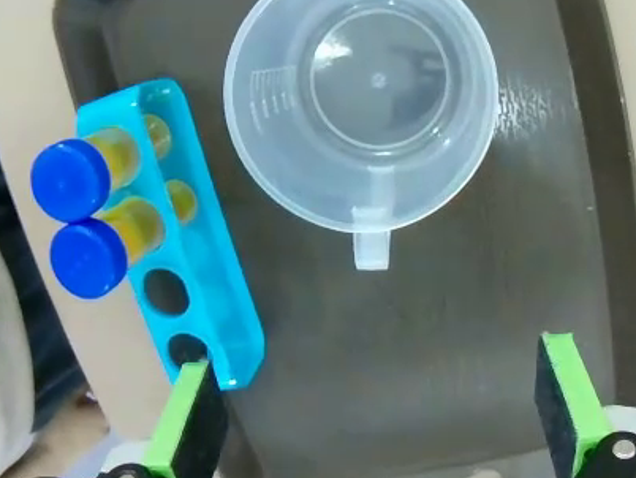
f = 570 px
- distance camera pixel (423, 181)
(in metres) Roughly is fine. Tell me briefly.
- The camera sees pixel (423, 181) at a depth of 0.23 m.
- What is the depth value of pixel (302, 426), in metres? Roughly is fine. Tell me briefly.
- From the lens, pixel (302, 426) is about 0.38 m away.
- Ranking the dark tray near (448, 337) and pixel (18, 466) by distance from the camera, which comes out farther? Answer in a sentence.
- Between the dark tray near (448, 337) and pixel (18, 466), the more distant from the lens is pixel (18, 466).
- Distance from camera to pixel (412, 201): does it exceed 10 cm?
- yes
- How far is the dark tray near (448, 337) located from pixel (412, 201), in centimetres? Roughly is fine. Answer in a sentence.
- The straight-line distance between the dark tray near (448, 337) and pixel (412, 201) is 15 cm.
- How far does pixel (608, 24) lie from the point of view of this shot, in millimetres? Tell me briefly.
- The distance between the lens and pixel (608, 24) is 240 mm.
